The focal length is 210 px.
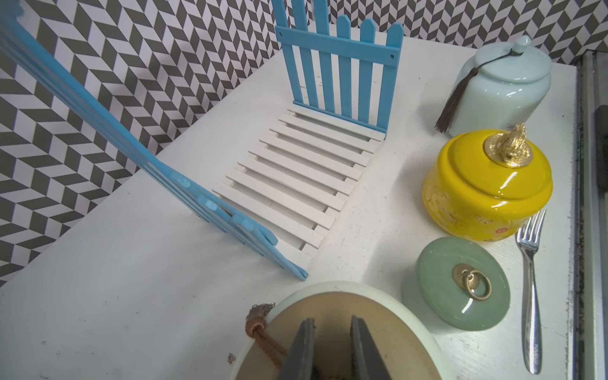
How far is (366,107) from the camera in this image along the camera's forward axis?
0.384 m

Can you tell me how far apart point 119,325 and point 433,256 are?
406 mm

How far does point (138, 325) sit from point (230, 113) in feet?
1.343

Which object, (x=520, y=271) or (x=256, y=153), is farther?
(x=256, y=153)

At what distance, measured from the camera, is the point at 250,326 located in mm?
104

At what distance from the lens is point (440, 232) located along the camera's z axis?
30.5cm

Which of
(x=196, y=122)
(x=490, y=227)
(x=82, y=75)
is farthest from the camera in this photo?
(x=196, y=122)

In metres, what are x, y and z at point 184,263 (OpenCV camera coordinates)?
(-0.207, 0.089, 0.322)

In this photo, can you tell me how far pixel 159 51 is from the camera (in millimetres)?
399

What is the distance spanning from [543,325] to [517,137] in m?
0.205

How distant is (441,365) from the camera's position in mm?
91

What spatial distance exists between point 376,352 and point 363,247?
0.238 metres

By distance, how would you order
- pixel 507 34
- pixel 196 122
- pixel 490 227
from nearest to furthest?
pixel 490 227 < pixel 196 122 < pixel 507 34

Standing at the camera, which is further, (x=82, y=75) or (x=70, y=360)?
(x=82, y=75)

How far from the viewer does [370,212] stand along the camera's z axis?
1.085ft

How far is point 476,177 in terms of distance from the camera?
24.0cm

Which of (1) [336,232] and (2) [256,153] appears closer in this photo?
(1) [336,232]

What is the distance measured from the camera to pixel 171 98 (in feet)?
1.460

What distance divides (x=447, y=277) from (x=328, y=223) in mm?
162

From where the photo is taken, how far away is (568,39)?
486 mm

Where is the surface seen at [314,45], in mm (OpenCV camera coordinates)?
(-9, -236, 342)

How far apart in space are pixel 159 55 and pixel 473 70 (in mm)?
541

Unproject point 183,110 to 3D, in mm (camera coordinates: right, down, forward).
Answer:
(-306, -190, 475)
